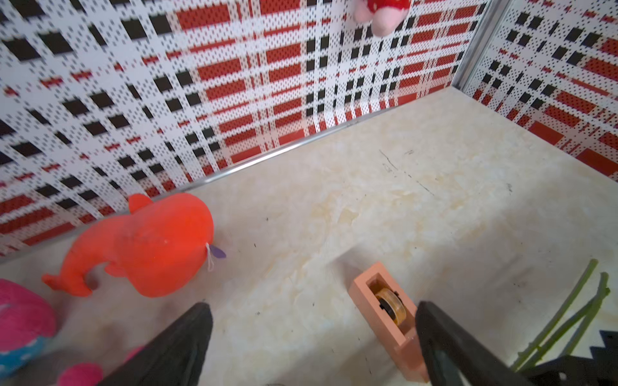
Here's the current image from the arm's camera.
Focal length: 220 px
In this image, the depth of point (485, 13) is roughly 54.7 cm.
The straight-line distance between point (315, 94) and point (556, 142) is 61.3 cm.
The image puts point (419, 276) at a depth of 32.5 cm.
Between point (315, 94) and point (233, 232), the nearer to the camera turns out to be point (233, 232).
